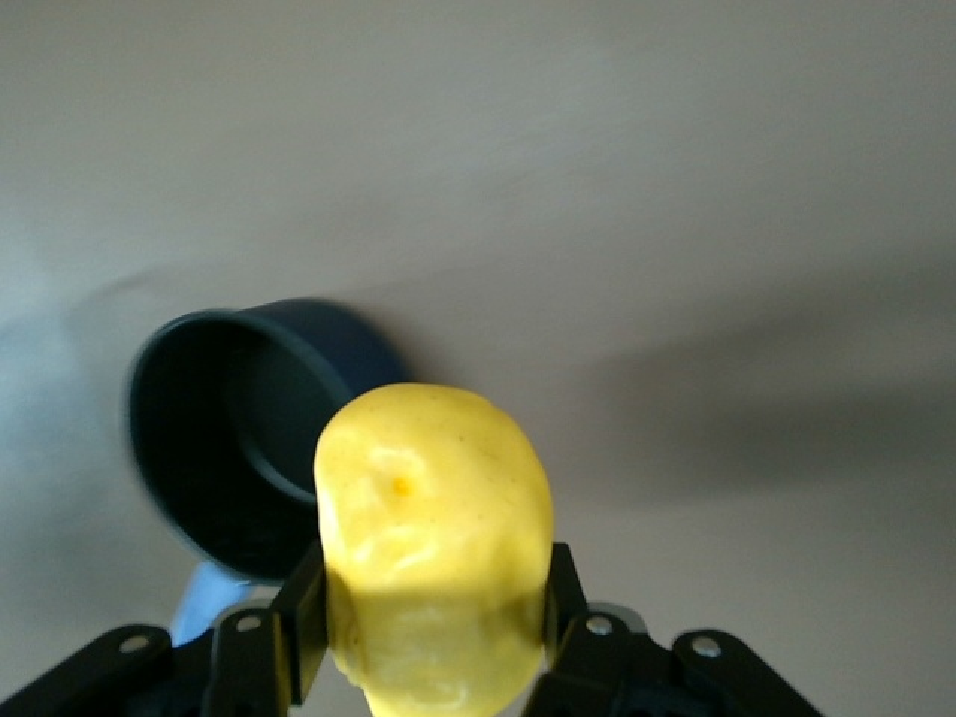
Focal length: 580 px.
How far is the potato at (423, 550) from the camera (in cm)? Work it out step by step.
Actual size ≈ 5.6 cm
Edges: (321, 550), (551, 550)
Apparent size = 551 - 321 = 230 px
Distance from the camera = focal length × actual size / apparent size = 580 × 5.6 / 230 = 14.1 cm
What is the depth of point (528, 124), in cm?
32.5
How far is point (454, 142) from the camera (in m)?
0.340
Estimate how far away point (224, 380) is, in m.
0.412
